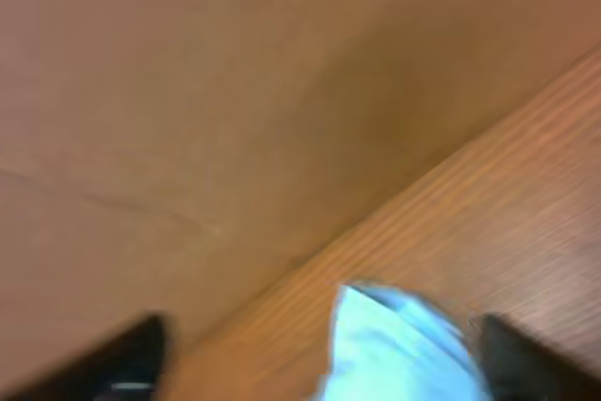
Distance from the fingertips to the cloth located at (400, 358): 20.9 centimetres.
